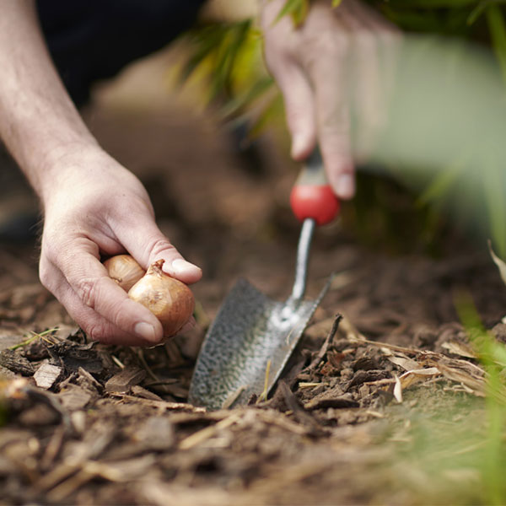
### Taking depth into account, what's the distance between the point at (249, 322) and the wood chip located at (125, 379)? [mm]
135

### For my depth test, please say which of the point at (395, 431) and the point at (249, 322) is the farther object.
point at (249, 322)

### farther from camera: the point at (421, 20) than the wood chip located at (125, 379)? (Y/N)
Y

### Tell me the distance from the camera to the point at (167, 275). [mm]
567

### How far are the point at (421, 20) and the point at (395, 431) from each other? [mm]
429

